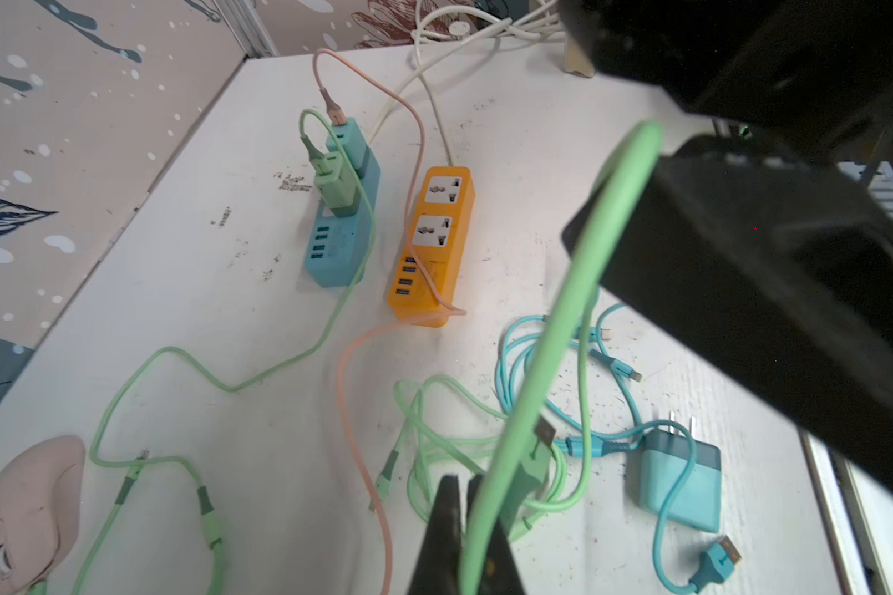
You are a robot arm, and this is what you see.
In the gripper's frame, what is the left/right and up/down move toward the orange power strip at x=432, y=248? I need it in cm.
left: 2.7 centimetres; down: 4.8 centimetres
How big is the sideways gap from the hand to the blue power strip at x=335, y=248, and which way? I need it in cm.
left: 12.3 centimetres
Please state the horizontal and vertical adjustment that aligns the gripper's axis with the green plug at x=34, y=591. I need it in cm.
left: 31.6 centimetres; down: 23.4 centimetres
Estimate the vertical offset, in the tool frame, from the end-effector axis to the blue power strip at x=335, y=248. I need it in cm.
down: 5.6 centimetres
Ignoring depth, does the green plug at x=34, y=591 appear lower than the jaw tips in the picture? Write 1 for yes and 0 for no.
1
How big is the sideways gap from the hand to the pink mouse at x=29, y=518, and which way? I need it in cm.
left: 32.4 centimetres
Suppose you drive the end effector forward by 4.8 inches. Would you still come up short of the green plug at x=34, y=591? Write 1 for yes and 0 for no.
0
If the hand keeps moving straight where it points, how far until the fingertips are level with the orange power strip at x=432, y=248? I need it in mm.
255 millimetres
